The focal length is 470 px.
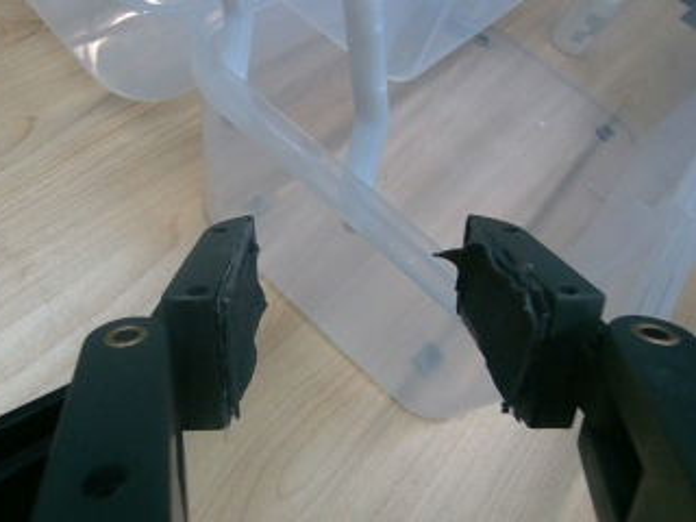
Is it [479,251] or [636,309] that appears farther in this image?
[636,309]

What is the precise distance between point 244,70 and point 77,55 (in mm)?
174

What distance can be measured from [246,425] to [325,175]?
0.116 metres

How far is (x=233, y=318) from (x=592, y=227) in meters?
0.292

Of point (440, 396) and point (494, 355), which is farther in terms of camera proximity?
point (440, 396)

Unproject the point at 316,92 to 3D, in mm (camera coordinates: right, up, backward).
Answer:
(-21, 109, -303)

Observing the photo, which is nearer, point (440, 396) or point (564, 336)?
point (564, 336)

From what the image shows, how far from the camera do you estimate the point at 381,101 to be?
13.6cm

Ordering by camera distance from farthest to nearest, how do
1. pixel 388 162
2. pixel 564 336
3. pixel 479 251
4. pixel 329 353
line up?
pixel 388 162 > pixel 329 353 > pixel 479 251 > pixel 564 336

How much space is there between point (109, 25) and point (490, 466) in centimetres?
33.0

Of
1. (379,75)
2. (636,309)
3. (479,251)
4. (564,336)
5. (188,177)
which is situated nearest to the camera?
(564,336)

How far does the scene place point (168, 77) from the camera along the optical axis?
274 millimetres

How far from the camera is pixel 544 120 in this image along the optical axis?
0.354m

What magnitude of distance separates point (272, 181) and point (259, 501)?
0.130 metres

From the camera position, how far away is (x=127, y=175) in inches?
9.41

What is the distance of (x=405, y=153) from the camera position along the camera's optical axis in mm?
299

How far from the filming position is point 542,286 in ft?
0.271

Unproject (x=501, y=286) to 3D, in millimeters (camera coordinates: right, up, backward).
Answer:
(29, -5, -92)

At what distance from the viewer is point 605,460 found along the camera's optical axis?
7.2cm

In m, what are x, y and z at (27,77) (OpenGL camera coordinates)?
(-0.179, 0.102, -0.251)

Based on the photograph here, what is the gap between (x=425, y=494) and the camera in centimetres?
20.5

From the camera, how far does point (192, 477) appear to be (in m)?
0.183

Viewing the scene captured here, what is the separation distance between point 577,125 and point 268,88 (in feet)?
0.765
